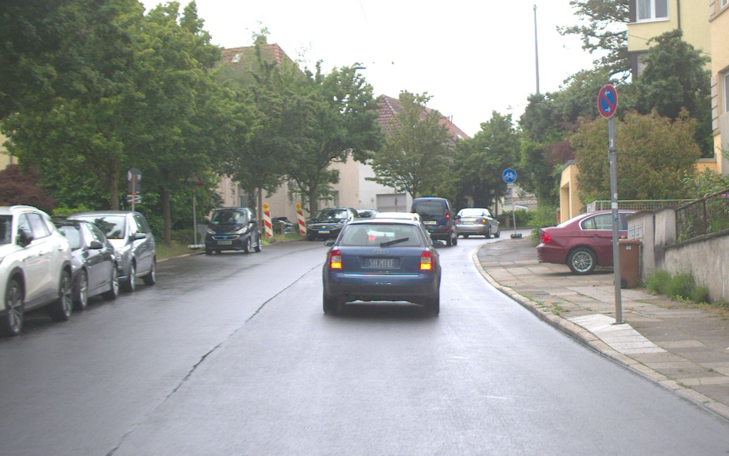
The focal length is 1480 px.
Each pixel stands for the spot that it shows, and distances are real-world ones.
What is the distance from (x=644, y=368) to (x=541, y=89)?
1636 inches

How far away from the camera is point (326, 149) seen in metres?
69.6

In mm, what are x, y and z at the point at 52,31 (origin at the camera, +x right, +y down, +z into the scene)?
(-4761, -2986, 22672)

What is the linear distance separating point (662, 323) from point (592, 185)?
20.6 meters

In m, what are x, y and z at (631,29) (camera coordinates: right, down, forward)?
(14.30, -10.55, 79.13)

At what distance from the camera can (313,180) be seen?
2837 inches

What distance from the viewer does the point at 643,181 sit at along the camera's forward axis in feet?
118

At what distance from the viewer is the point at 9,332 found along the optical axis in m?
18.7

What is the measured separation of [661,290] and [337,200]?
53042 mm

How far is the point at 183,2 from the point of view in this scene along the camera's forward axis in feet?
163

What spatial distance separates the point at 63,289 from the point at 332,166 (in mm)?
52493

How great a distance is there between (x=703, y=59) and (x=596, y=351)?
3758 centimetres

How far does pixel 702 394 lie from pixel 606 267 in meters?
20.6

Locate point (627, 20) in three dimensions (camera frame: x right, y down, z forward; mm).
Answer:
(13913, -10902, 78172)

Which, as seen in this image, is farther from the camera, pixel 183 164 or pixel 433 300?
pixel 183 164

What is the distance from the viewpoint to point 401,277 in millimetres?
20632

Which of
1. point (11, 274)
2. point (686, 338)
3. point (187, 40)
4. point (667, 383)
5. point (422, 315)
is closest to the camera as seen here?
point (667, 383)

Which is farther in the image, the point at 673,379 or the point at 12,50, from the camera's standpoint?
the point at 12,50

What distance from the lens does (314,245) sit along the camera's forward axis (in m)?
67.5

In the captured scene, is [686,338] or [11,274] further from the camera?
[11,274]

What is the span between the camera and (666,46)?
215ft

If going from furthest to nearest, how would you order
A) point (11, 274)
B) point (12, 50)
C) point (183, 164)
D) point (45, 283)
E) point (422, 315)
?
point (183, 164) > point (12, 50) > point (422, 315) > point (45, 283) > point (11, 274)

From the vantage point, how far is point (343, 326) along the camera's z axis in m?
19.7
